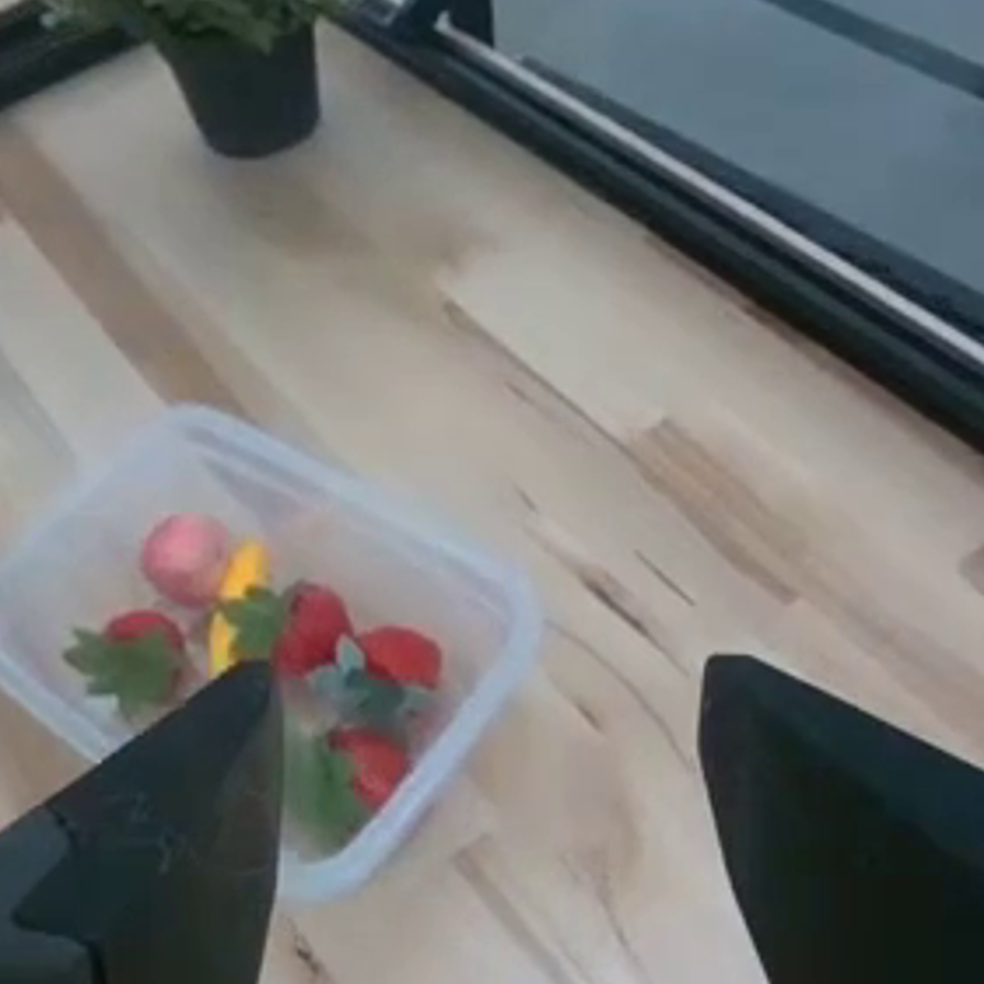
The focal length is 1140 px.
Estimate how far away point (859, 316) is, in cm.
45.7
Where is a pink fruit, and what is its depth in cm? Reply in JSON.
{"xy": [190, 544], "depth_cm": 40.9}
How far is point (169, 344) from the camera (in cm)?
52.1
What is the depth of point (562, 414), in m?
0.46
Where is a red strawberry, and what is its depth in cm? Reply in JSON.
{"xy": [400, 653], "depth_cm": 36.9}
